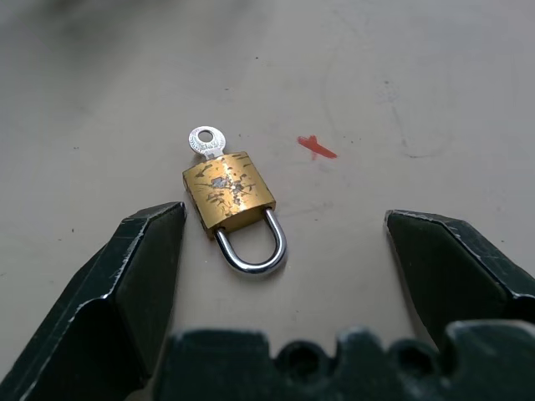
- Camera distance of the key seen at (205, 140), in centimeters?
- 12.5cm
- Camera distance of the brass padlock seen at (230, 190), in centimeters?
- 10.4cm
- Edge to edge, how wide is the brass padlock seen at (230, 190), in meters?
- 0.024m
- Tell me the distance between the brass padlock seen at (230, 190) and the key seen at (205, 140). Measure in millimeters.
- 31mm
